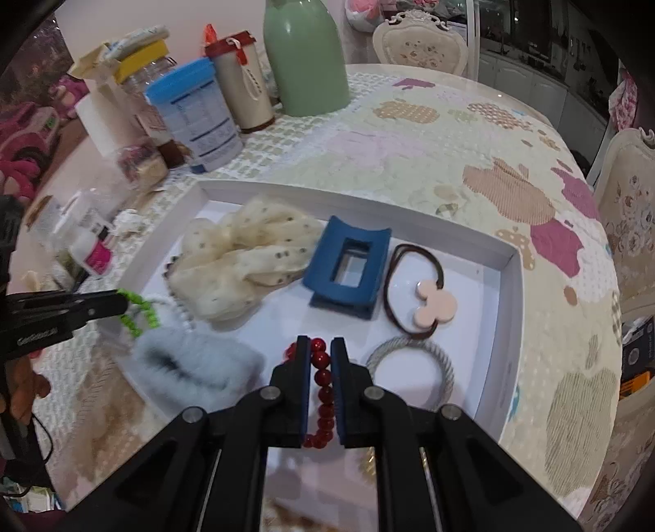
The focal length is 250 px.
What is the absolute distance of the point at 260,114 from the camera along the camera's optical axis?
0.353 metres

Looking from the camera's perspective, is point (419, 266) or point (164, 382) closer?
point (164, 382)

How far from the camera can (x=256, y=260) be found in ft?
0.578

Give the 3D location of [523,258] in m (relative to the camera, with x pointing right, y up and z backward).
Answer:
(0.191, 0.019, -0.172)

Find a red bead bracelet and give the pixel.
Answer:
(321,375)

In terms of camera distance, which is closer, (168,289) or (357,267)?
(357,267)

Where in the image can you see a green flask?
(305, 57)

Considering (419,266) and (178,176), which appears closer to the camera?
(419,266)

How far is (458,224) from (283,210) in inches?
5.47

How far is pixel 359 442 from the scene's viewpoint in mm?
63

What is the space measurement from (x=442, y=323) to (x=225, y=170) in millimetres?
334

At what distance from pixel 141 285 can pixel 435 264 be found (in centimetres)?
29.4

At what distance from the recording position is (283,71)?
30.6cm

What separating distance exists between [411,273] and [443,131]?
0.264 m

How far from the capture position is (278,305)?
19.2 cm

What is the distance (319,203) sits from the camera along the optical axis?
0.215m

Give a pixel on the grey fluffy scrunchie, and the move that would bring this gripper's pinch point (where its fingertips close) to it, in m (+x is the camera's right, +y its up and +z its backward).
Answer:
[197,364], offset (-0.072, -0.015, -0.003)

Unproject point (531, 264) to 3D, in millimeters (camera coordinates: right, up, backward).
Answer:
(199, 14, -167)

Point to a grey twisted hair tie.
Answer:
[446,364]

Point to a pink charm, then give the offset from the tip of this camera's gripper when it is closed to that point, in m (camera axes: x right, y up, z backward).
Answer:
(434, 303), offset (0.082, 0.020, -0.032)

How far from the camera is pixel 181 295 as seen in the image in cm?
18.5

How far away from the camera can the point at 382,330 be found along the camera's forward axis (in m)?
0.167
